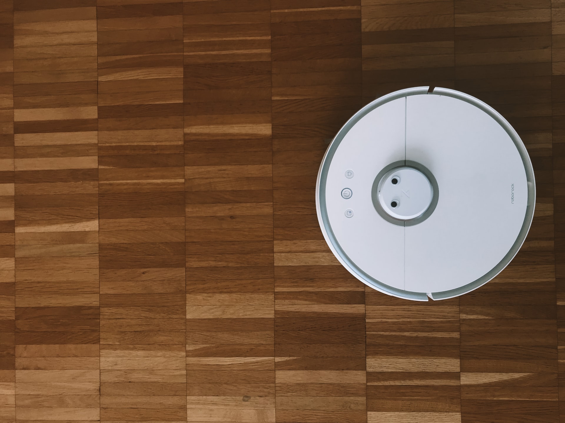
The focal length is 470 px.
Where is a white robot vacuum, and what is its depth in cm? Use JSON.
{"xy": [426, 193], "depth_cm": 74.0}
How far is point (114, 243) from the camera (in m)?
0.96
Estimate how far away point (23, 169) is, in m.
0.97
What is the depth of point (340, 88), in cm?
92.7
